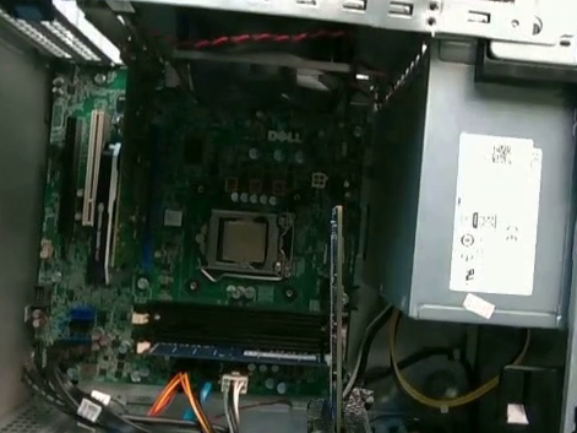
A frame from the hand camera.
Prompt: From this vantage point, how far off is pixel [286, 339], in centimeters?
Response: 37.4

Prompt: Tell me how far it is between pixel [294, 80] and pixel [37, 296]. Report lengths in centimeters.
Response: 25.4

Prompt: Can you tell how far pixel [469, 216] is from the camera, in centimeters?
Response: 24.1

